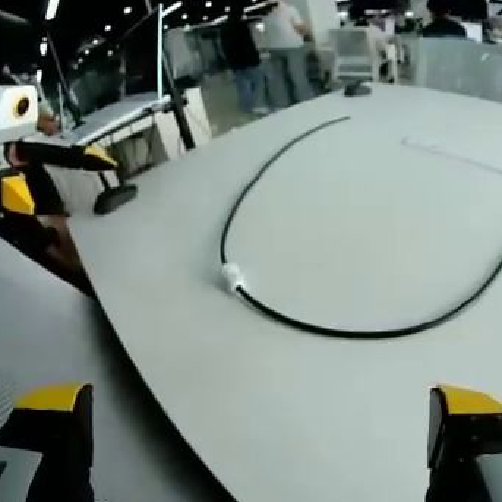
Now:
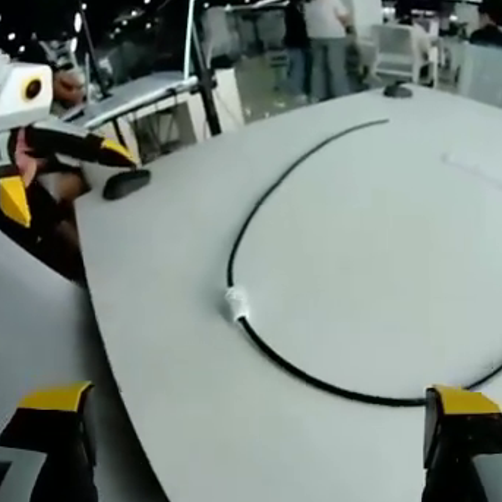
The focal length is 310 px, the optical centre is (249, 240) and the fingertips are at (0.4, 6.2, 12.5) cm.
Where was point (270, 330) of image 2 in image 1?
[264, 294]
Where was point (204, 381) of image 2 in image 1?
[212, 342]
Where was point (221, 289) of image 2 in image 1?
[217, 267]
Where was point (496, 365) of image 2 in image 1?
[462, 301]
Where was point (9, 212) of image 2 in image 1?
[13, 207]
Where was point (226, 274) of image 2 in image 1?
[219, 255]
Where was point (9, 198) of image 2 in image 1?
[13, 192]
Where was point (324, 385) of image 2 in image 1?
[317, 329]
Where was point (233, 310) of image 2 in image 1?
[230, 282]
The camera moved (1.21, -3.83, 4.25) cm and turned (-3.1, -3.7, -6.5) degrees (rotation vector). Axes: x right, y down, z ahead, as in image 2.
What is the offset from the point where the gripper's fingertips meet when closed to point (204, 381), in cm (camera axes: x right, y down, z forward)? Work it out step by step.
Same point in image 1: (212, 342)
Lens distortion: too large to triangulate
Estimated depth ≈ 23.0 cm
Right of the camera ≈ -3.7 cm
Down from the camera ≈ 11.4 cm
From the fingertips = (right, down, depth) - fingertips = (-3.7, 11.4, 23.0) - (0.4, 6.2, 12.5) = (-4.1, 5.2, 10.5) cm
Between the fingers? no
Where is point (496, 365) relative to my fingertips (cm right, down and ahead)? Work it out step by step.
Same point in image 1: (462, 301)
Lens distortion: too large to triangulate
Estimated depth ≈ 17.8 cm
Right of the camera ≈ 20.3 cm
Down from the camera ≈ 10.3 cm
From the fingertips = (right, down, depth) - fingertips = (20.3, 10.3, 17.8) - (0.4, 6.2, 12.5) = (19.9, 4.1, 5.3) cm
Between the fingers? no
